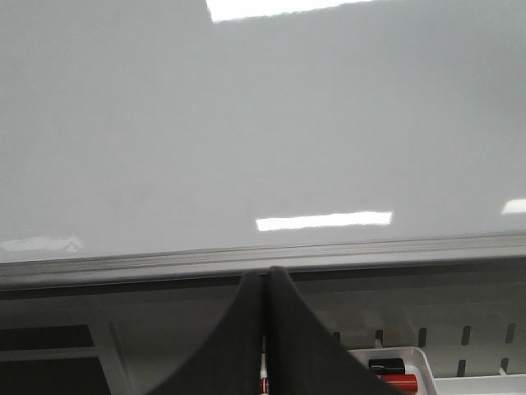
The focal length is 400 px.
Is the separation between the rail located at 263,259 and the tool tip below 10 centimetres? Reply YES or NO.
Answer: NO
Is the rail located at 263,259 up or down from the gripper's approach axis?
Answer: down
